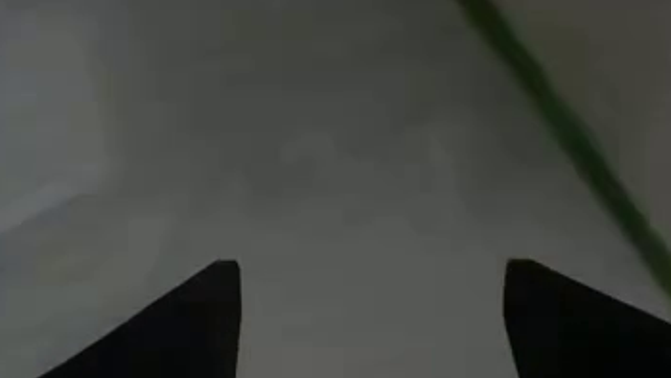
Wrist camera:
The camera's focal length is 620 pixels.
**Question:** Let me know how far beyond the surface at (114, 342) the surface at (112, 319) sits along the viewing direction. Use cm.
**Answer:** Roughly 6.9cm

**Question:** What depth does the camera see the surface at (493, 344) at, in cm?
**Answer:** Roughly 14.4cm

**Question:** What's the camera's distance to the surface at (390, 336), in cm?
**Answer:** Roughly 14.2cm

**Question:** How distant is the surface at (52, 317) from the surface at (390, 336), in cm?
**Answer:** Roughly 7.7cm

